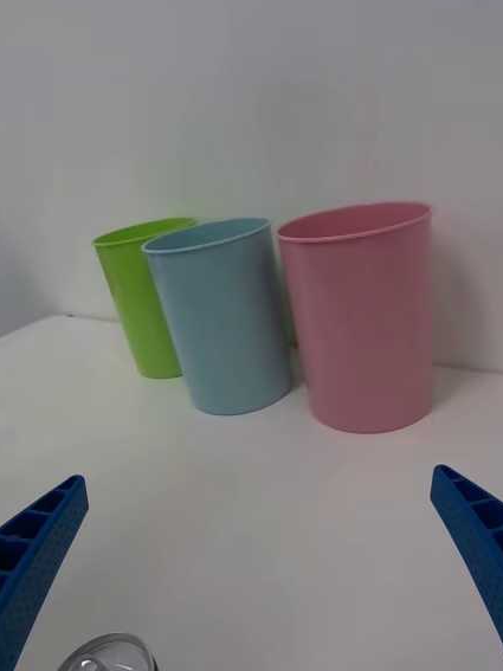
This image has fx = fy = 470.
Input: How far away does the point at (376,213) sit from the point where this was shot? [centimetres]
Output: 54.4 centimetres
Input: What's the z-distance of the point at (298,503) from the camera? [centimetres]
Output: 43.2 centimetres
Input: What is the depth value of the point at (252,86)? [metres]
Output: 0.609 metres
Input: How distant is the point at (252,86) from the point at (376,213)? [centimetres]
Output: 24.0 centimetres
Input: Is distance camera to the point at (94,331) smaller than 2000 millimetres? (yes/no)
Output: yes
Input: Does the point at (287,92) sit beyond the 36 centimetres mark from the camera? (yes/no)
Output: yes
